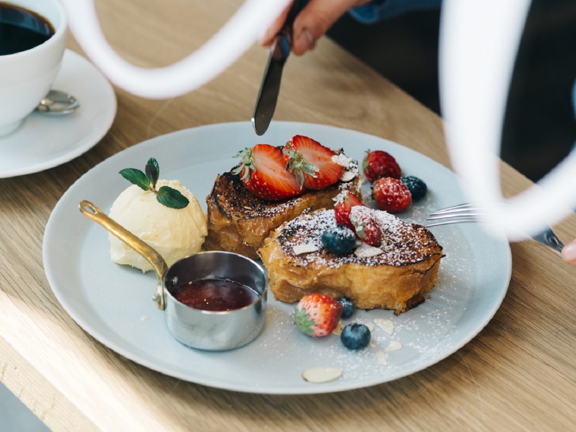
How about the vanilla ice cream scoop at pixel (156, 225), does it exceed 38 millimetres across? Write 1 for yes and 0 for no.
1
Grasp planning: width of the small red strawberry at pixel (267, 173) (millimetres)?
30 millimetres
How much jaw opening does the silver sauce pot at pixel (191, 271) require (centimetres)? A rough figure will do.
5 centimetres
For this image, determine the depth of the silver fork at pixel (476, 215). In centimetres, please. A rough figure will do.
55 centimetres
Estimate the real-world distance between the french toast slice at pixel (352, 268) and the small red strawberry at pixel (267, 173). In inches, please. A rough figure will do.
3 inches
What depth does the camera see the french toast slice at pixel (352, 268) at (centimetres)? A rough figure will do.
52 centimetres
